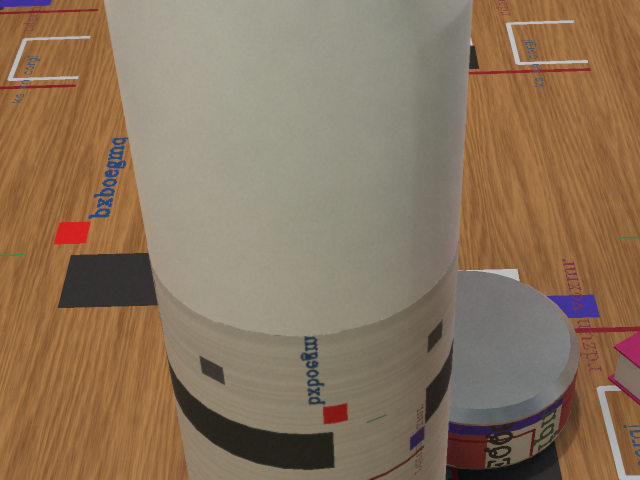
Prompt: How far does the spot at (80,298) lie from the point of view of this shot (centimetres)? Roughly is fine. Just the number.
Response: 53

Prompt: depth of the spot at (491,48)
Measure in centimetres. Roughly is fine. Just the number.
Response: 68

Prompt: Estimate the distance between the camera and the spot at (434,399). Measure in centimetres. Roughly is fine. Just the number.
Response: 33

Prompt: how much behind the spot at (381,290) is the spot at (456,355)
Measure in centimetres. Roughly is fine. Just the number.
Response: 16

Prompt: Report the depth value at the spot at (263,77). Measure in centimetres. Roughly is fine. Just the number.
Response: 24

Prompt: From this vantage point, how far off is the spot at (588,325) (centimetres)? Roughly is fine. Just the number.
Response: 50

